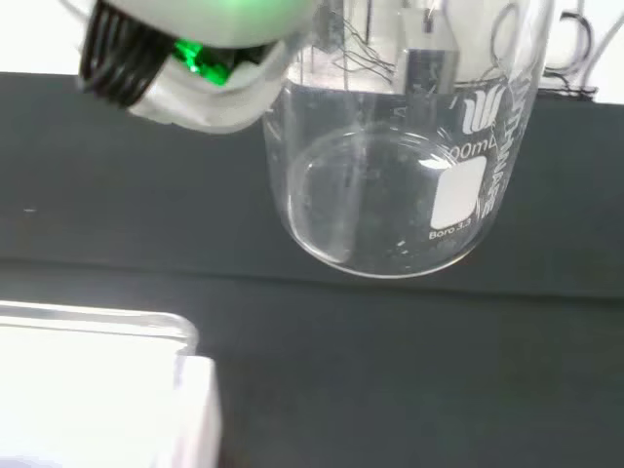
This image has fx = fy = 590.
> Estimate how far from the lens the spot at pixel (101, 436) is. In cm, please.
Approximately 29.6 centimetres.
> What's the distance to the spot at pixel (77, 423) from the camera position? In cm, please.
Approximately 30.0 centimetres.
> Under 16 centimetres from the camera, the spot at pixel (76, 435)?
No.
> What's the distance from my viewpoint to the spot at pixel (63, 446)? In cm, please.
Approximately 29.0 centimetres.
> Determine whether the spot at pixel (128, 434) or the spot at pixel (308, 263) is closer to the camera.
The spot at pixel (128, 434).
